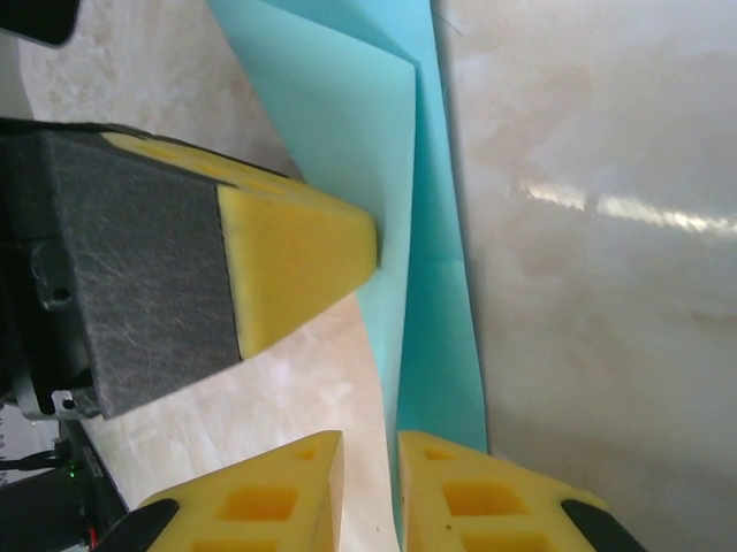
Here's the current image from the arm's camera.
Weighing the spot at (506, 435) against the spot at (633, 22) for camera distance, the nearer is the spot at (633, 22).
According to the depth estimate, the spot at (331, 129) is 119mm from the camera.
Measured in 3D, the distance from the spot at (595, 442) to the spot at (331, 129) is 94mm.
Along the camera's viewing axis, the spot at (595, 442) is 83mm out.
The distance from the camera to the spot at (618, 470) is 80mm.
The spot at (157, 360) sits 84mm from the camera.
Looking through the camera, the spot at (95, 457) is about 351mm away.
